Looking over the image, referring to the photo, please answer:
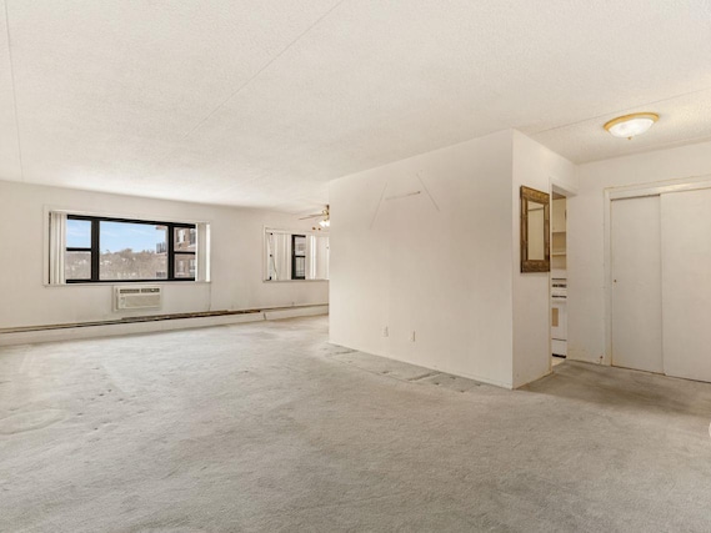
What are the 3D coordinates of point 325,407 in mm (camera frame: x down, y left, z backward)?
(1188, 248, -3250)

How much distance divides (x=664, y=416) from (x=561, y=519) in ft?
6.45

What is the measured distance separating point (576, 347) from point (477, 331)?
1.84 meters

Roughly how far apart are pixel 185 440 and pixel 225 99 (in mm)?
2579

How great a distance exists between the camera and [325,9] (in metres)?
2.00

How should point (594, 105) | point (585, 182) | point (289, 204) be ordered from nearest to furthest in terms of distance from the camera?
point (594, 105) < point (585, 182) < point (289, 204)

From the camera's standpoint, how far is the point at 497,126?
364 centimetres

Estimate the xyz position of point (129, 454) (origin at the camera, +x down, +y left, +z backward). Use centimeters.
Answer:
(118, 141, -245)

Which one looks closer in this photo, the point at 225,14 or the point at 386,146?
the point at 225,14

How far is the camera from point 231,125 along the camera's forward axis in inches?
146

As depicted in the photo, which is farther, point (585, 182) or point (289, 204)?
point (289, 204)

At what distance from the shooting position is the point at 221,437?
8.86 feet

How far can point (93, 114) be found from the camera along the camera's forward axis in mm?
3470

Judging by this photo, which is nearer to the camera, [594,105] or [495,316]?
[594,105]

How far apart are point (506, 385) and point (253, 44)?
355 centimetres

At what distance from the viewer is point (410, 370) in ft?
14.5

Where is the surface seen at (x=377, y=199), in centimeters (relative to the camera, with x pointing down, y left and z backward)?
(-92, -31, -522)

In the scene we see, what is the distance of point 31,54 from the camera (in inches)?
98.2

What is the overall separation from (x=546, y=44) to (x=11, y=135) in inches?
198

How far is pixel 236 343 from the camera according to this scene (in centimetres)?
607

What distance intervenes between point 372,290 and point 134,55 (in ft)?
12.0

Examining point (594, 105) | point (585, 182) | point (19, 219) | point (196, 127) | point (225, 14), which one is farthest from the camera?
point (19, 219)

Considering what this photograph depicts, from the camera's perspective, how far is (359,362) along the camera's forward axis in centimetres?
480
